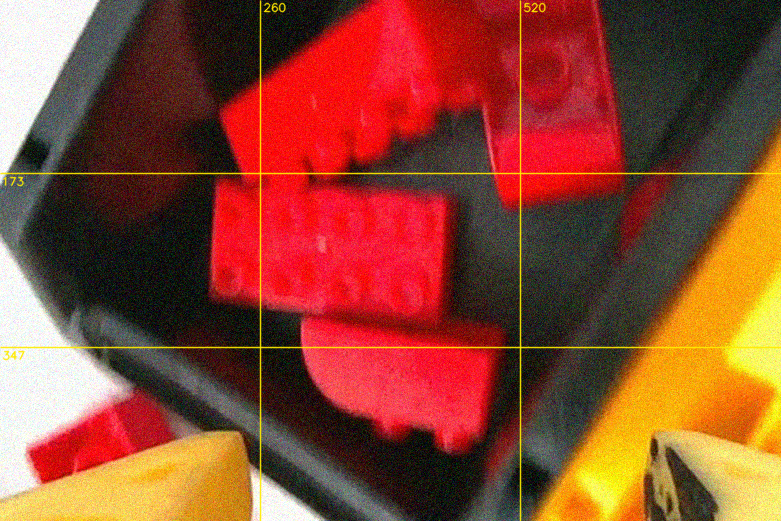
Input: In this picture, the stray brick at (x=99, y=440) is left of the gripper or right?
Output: left
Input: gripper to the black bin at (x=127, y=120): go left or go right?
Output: left
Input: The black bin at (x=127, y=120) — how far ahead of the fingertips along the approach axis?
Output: approximately 0.076 meters
